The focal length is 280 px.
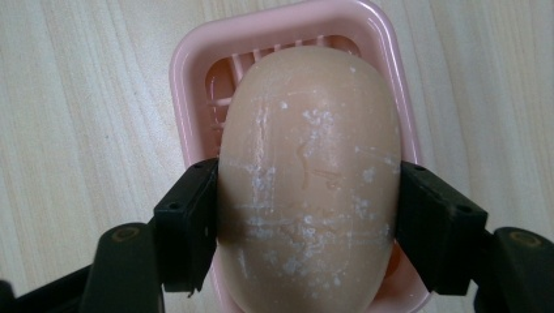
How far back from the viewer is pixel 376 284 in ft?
0.263

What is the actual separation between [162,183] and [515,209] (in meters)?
0.168

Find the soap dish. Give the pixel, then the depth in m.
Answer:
(190,72), 0.101 m

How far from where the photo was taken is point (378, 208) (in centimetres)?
7.7

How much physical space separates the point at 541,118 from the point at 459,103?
3.8 centimetres

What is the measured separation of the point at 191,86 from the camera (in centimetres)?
10.2

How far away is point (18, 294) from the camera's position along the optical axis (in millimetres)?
140

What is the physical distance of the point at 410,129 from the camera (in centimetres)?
9.7

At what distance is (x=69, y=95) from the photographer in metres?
0.137

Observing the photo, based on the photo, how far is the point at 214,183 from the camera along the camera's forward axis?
0.273 feet

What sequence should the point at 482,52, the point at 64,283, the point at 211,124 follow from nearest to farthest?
the point at 64,283 → the point at 211,124 → the point at 482,52

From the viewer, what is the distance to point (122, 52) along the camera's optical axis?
0.446 feet

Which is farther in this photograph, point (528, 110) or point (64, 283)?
point (528, 110)

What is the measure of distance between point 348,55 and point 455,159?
3.40 inches

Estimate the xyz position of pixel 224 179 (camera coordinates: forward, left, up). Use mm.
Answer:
(80, 14, -6)

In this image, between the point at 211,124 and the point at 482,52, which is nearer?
the point at 211,124

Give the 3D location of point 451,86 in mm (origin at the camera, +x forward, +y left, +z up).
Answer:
(131, -82, 33)

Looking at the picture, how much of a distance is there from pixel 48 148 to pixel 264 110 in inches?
4.96
